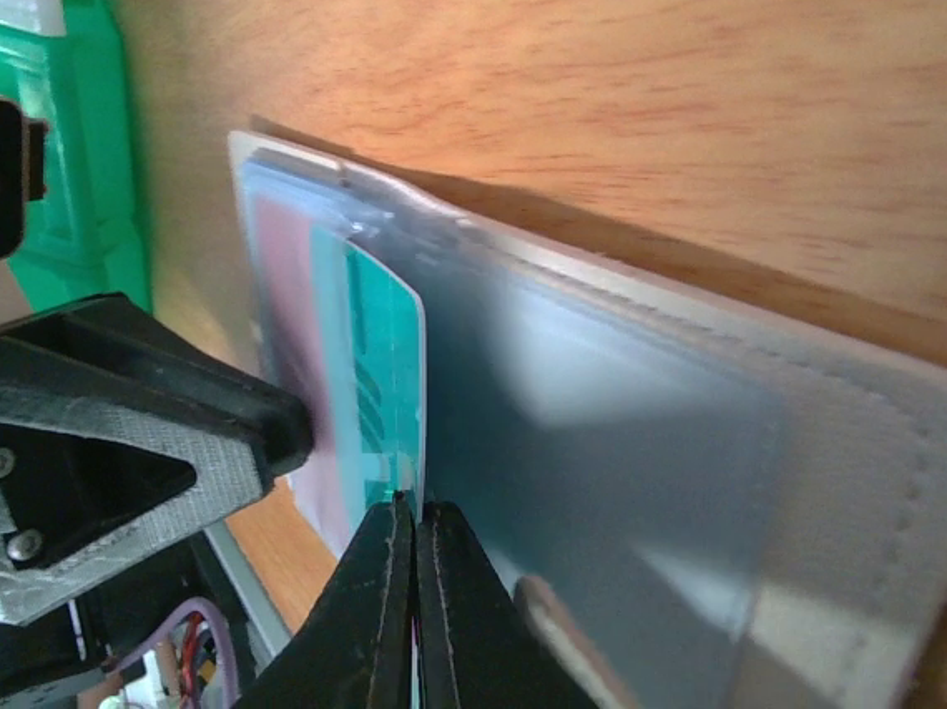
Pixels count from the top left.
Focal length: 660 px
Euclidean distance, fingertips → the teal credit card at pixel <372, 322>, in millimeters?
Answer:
35 millimeters, roughly.
